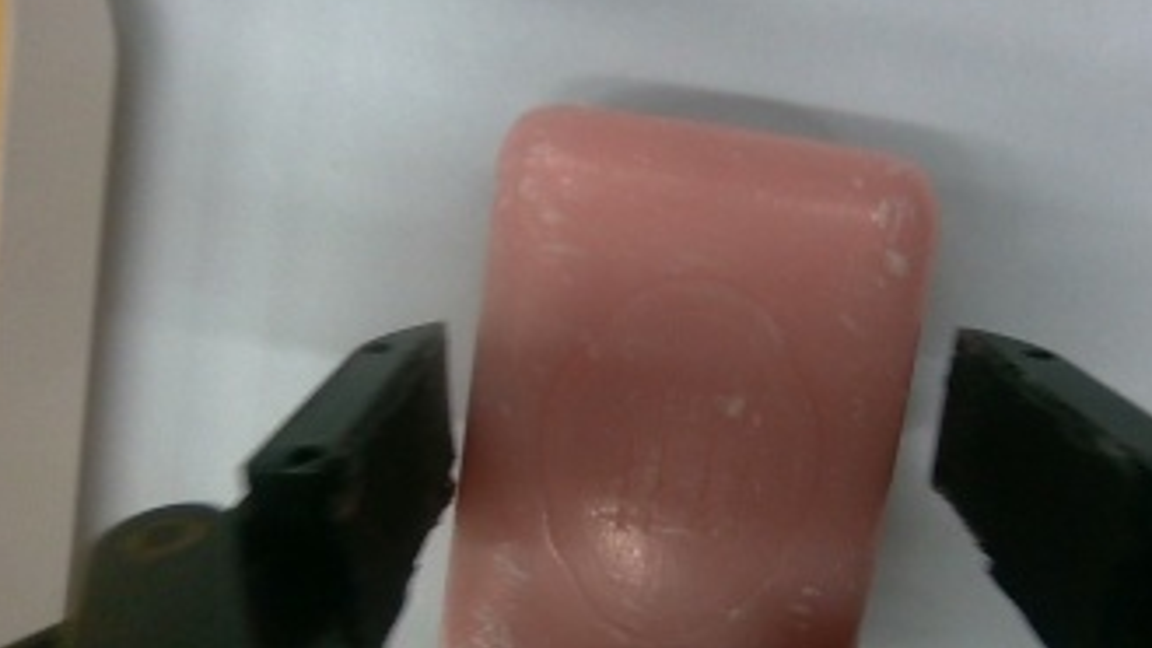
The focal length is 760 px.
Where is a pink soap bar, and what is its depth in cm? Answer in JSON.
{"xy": [709, 267], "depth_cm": 8.6}
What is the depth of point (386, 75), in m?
0.113
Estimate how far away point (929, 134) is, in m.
0.111
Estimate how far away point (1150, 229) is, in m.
0.111
